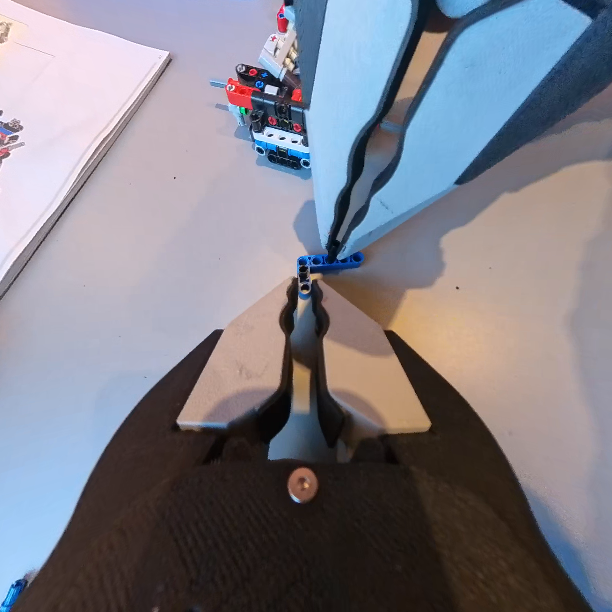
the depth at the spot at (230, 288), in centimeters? The camera is 15.5cm from the spot at (230, 288).
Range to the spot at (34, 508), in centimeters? 13.0cm.
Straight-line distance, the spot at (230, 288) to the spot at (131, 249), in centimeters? It comes to 7.0cm.
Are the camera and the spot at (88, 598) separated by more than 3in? Nope.
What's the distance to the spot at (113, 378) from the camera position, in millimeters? It's roughly 144mm from the lens.
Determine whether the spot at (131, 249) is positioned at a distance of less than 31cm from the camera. Yep.
